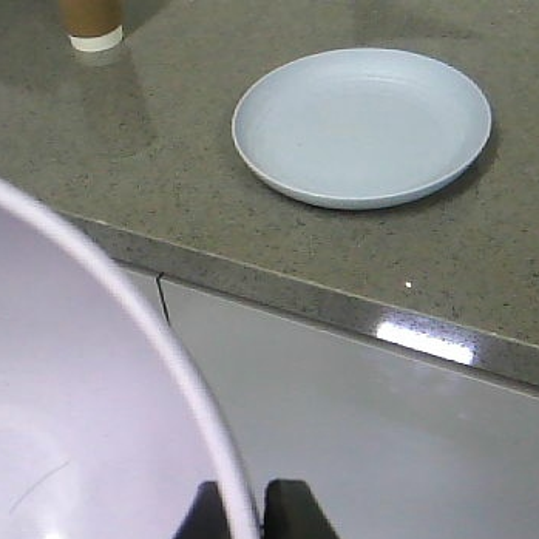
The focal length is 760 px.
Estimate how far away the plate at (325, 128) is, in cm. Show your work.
Real size ≈ 21.9 cm
Edges: (232, 128), (490, 128)
Size in the image = 490 − 232 = 258 px
Depth = focal length × real size ÷ size in the image = 760 × 21.9 ÷ 258 = 64.5 cm
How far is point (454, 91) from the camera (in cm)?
68.9
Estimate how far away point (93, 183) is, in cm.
68.5
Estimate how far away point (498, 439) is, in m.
0.626
